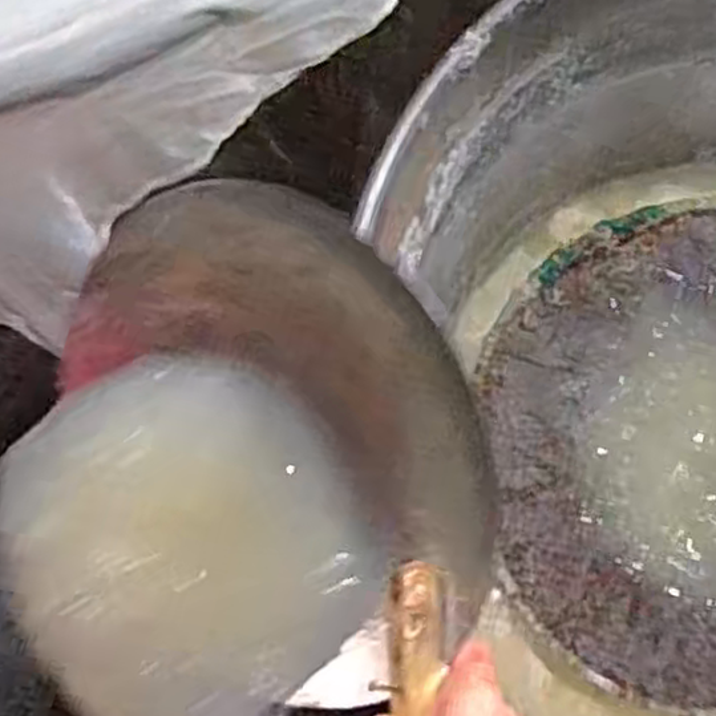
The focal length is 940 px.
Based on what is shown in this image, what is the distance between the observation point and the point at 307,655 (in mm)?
562

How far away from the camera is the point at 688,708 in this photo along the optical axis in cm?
89.3

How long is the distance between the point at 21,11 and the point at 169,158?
226mm

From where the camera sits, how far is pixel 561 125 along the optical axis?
98.5cm

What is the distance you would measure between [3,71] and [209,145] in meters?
0.140

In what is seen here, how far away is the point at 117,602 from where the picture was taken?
23.42 inches

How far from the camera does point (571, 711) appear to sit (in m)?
0.985

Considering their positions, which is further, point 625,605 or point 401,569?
point 625,605

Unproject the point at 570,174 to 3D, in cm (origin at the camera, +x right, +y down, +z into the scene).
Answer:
(25.9, -22.3, 109.6)

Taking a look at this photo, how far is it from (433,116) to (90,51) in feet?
0.853

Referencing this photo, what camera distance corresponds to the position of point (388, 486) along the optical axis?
0.535 m

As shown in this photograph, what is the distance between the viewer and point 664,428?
1.056m

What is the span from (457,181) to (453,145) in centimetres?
6.5

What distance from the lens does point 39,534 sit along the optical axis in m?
0.603

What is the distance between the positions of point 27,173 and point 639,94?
641 mm

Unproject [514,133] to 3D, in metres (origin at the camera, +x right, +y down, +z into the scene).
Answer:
(0.159, -0.226, 0.913)

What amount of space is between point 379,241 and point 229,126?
151 millimetres

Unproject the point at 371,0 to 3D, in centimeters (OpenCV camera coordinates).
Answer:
(1.1, -25.3, 64.7)

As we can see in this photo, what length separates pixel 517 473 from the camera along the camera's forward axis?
105.7 centimetres
